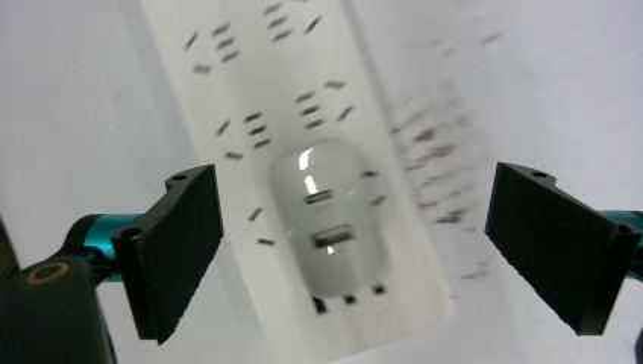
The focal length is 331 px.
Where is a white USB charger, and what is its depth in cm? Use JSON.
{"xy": [328, 217], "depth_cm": 14.8}
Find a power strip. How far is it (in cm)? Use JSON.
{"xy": [273, 114], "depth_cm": 14.8}
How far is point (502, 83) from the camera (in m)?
0.17
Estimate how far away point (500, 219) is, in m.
0.10
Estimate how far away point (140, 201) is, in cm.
18.2
